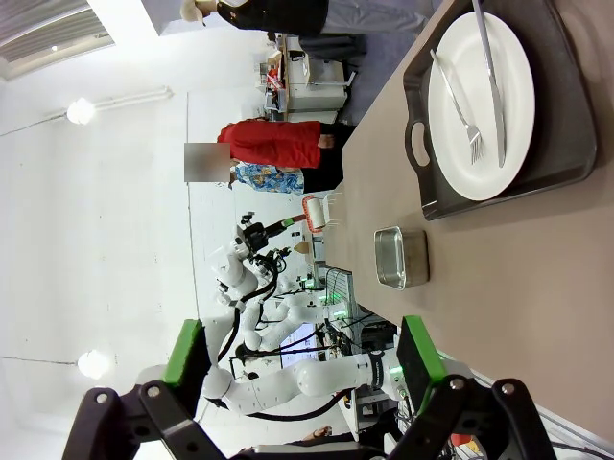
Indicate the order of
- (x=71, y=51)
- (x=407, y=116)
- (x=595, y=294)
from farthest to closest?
(x=71, y=51)
(x=407, y=116)
(x=595, y=294)

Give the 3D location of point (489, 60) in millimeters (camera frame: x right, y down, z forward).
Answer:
(222, -215, 350)

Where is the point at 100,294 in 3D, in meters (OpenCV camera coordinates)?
(-3.210, 0.911, 4.620)

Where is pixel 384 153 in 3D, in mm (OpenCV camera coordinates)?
(190, -207, 851)

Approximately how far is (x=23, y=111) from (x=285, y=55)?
4699 mm

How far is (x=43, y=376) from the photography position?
4.086 metres

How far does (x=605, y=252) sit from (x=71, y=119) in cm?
632.4

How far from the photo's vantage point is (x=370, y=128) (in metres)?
0.936

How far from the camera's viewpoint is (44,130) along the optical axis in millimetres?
4624

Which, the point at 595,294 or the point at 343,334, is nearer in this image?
the point at 595,294

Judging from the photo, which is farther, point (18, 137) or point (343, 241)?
point (18, 137)

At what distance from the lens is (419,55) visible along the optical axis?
1.711 feet

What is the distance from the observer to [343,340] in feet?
7.577

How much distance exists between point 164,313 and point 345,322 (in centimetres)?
368.0

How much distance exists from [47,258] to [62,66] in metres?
2.996

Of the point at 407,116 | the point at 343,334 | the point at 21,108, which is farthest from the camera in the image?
the point at 21,108

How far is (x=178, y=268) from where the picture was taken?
196.59 inches

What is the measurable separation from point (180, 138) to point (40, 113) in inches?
110.54

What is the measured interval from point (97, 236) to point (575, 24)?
5737mm

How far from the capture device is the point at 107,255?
4729 millimetres

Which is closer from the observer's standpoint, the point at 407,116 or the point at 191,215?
the point at 407,116

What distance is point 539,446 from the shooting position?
6.4 centimetres

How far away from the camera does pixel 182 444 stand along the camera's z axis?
7.2 cm
